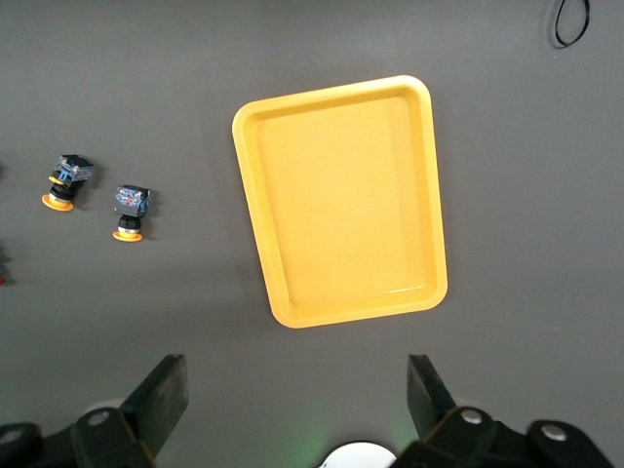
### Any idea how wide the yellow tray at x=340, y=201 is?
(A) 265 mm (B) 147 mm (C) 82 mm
A

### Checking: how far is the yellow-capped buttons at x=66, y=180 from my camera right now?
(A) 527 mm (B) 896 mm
A

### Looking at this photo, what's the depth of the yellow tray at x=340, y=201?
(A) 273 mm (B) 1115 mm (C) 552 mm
C

